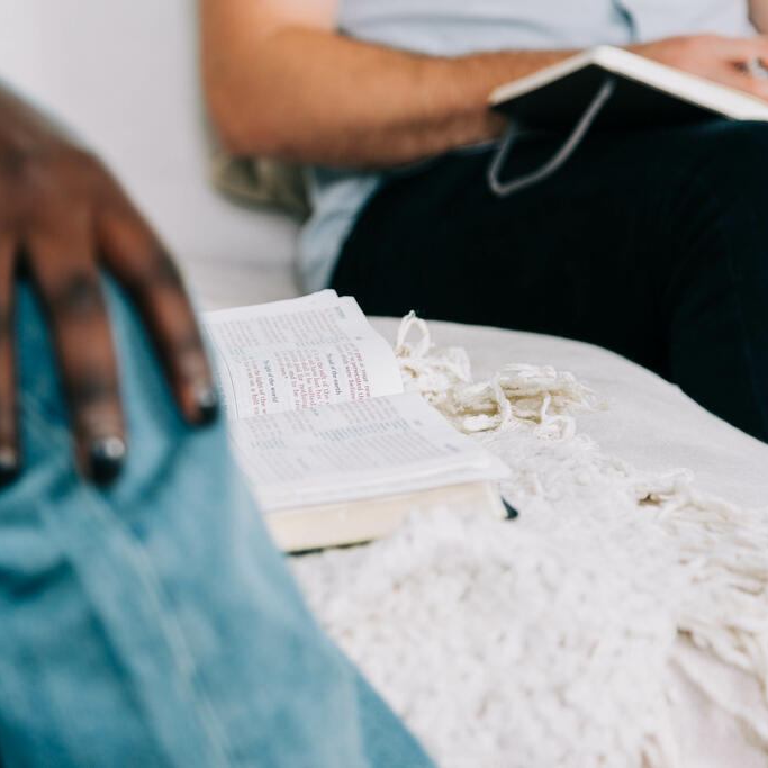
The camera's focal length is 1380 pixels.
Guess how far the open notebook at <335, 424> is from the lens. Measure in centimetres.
It's 80.6 cm away.
